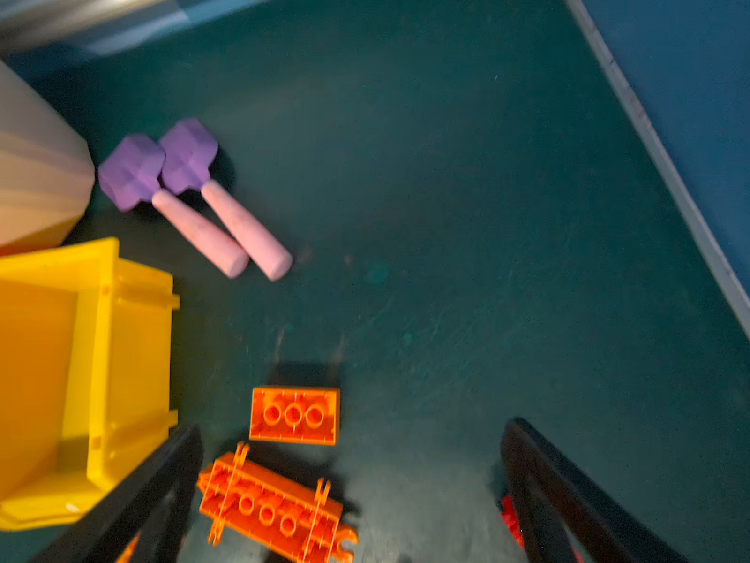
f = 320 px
With a gradient filter shading the upper part of the frame, which of the orange brick located at x=293, y=415 or the orange bar located at x=273, y=507 receives heavier shading? -> the orange brick
If the gripper moved left, as seen from its wrist camera, would that carry it toward the orange bar located at x=273, y=507? -> yes
